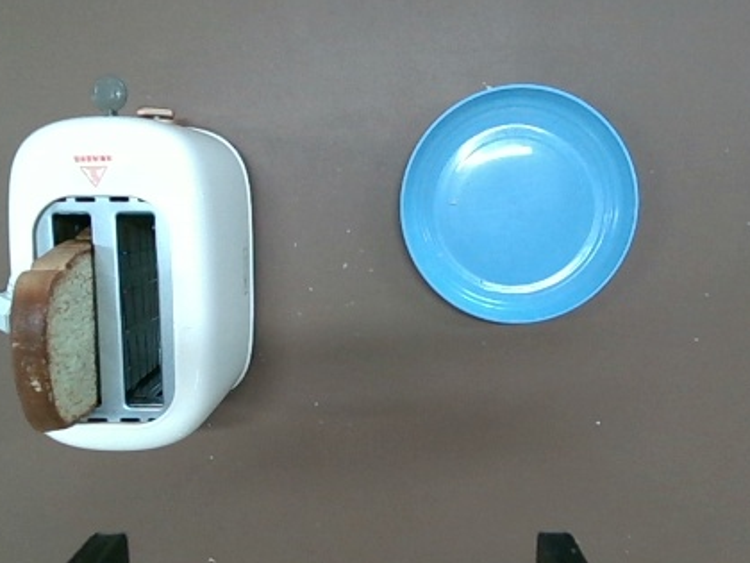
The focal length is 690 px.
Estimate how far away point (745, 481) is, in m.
0.636
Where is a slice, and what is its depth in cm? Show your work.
Pixel: (54, 295)
Opposite edges: (49, 252), (57, 429)
Apparent span = √((57 - 49)² + (429 - 252)²) = 177 px
True span ≈ 10.4 cm
Distance = focal length · true span / apparent span = 690 · 10.4 / 177 = 40.5 cm
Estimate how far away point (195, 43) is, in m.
0.580
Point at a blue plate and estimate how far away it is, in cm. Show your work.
Pixel: (522, 188)
Opposite edges: (400, 203), (638, 203)
Apparent span = 638 - 400 = 238 px
True span ≈ 19.7 cm
Distance = focal length · true span / apparent span = 690 · 19.7 / 238 = 57.1 cm
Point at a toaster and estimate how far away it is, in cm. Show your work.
Pixel: (156, 188)
Opposite edges: (115, 109), (115, 449)
Apparent span = 449 - 109 = 340 px
True span ≈ 22.4 cm
Distance = focal length · true span / apparent span = 690 · 22.4 / 340 = 45.5 cm
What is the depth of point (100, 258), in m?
0.446
